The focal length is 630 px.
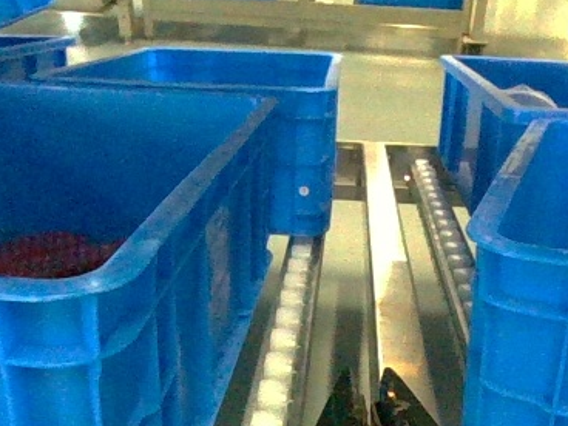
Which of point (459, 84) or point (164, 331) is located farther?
point (459, 84)

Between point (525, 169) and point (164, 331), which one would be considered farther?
point (525, 169)

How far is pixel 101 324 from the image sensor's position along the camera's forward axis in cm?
22.1

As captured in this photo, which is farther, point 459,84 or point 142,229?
point 459,84

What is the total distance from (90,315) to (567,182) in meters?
0.468

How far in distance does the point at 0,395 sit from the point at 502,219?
231 millimetres

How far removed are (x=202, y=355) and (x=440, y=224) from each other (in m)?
0.476

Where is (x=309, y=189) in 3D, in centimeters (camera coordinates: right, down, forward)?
(2.8, -2.5, 67.1)

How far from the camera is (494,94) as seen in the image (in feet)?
2.120

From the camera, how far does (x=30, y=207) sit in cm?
66.4

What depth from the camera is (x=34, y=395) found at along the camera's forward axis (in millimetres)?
228

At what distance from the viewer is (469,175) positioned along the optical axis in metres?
0.855

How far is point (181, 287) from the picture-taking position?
1.040 ft

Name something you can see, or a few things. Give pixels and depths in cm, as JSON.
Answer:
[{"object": "roller track", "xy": [277, 365], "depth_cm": 47.1}]

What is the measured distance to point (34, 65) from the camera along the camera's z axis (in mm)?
930

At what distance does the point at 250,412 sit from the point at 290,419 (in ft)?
0.093

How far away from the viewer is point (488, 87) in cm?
69.1

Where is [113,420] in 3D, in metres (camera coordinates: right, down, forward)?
(-0.066, 0.081, 0.241)
